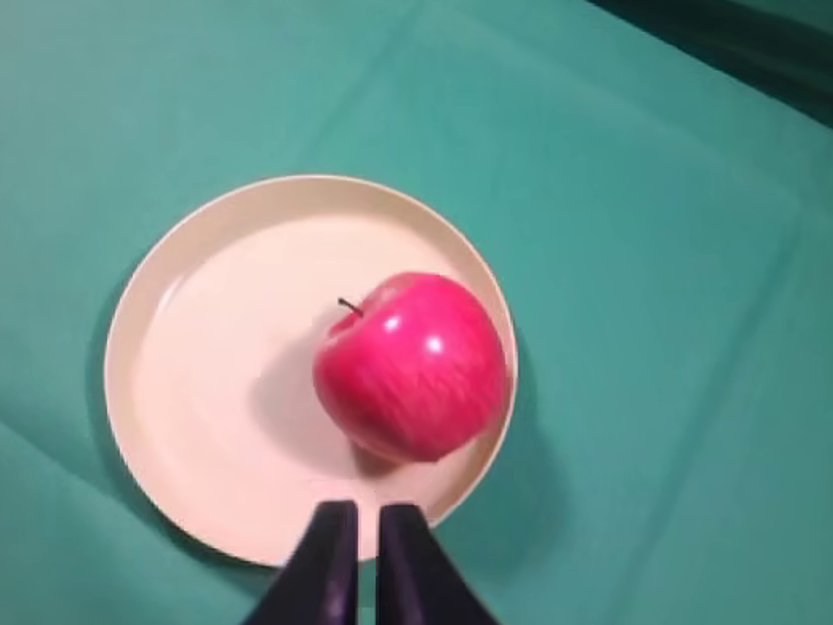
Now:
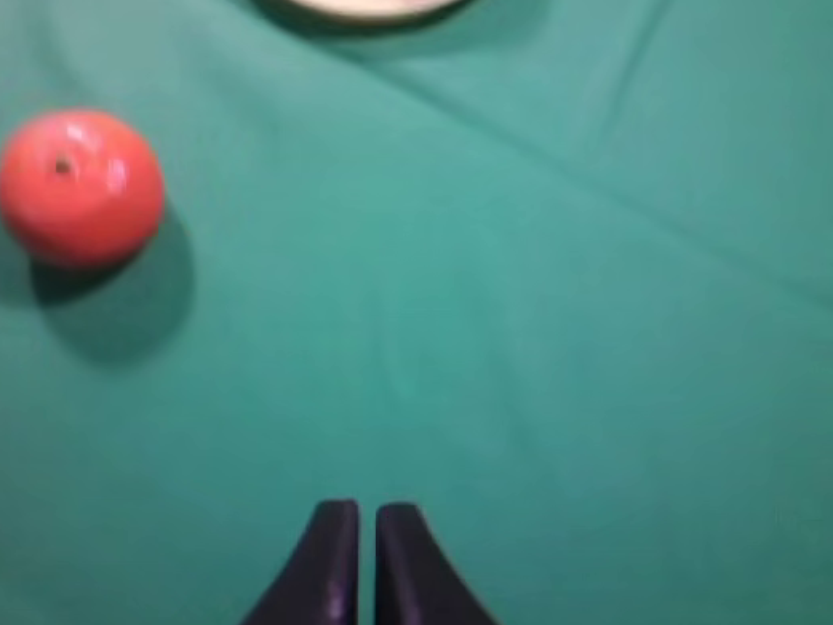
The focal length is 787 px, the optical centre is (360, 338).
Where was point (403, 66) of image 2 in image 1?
hidden
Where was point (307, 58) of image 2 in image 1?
[218, 598]
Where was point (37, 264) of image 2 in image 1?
out of view
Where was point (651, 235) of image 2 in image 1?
out of view
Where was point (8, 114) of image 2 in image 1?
out of view
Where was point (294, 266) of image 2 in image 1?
out of view
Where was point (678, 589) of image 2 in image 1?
out of view
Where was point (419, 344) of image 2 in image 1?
out of view
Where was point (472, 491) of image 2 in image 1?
out of view
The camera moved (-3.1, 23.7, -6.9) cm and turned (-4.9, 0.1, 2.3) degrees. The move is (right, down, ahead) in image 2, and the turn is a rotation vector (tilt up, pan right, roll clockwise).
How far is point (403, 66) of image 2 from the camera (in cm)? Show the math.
Match in image 1: hidden, so can't triangulate
Depth by eye ≈ 42.4 cm
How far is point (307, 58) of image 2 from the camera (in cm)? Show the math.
Match in image 1: (218, 598)
Lens distortion: small
With the camera's turn undone = (218, 598) rotated by (4.9, -0.1, -2.3) degrees = (229, 531)
Disparity in y = 531 − 58 = 473 px
Pixels from centre = 531 − 338 = 193 px
Depth = (focal length × move down − pixels from centre × move ahead) ÷ disparity = (787 × 23.7 − 193 × (-6.9)) ÷ 473 = (18651.9 − (-1331.7)) ÷ 473 = 19983.6 ÷ 473 = 42.2 cm
